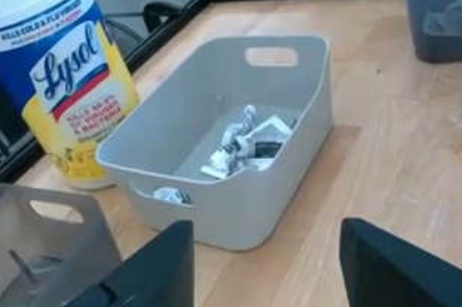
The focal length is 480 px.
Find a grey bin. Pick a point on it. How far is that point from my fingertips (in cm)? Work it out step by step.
Where the fingertips would meet: at (264, 235), depth ≈ 11.0 cm
Grey bin: at (153, 153), depth ≈ 43.7 cm
Forward = object depth − fingertip depth = 43.7 − 11.0 = 32.7 cm
Right of the fingertips ≈ -7.0 cm
Down from the fingertips ≈ -1.7 cm
Total distance = √(forward² + right² + down²) = √(32.7² + (-7.0)² + (-1.7)²) = 33.5 cm
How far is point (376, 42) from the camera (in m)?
0.549
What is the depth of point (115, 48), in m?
0.448
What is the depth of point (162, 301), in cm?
7.3
